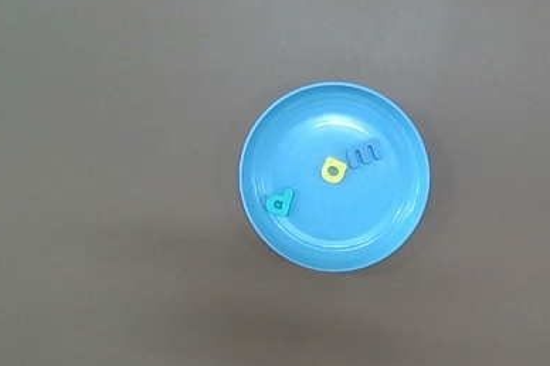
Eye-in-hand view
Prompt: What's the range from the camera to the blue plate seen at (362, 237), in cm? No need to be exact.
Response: approximately 60 centimeters

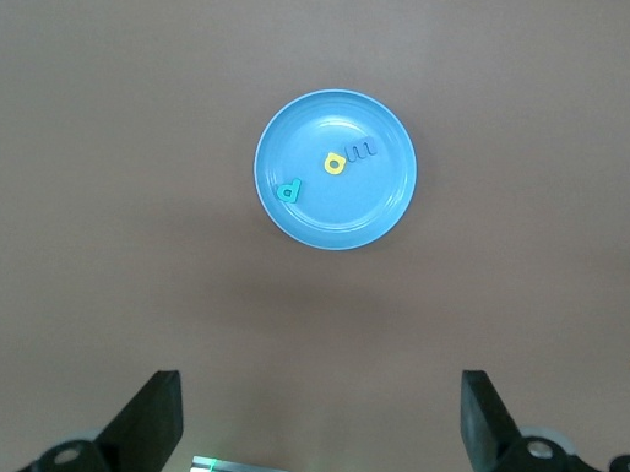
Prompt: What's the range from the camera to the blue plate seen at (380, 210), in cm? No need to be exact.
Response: approximately 60 centimeters

